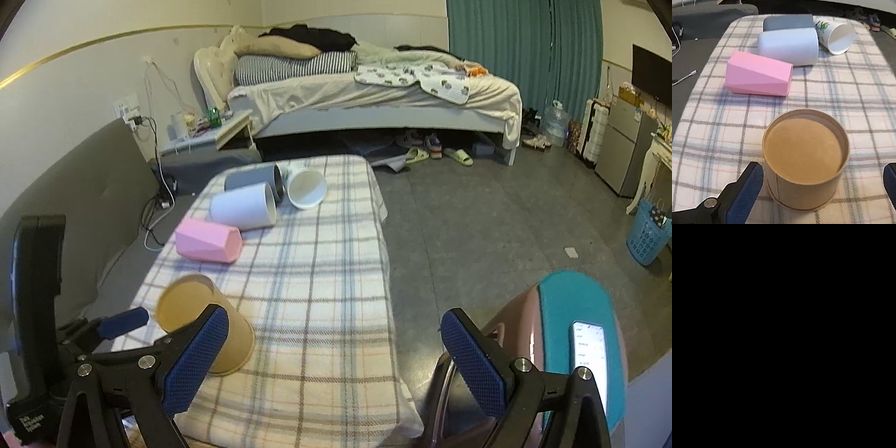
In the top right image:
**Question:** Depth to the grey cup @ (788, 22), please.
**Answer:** 34 cm

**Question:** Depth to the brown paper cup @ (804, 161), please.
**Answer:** 15 cm

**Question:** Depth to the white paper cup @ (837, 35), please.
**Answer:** 35 cm

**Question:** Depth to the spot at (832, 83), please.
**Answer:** 32 cm

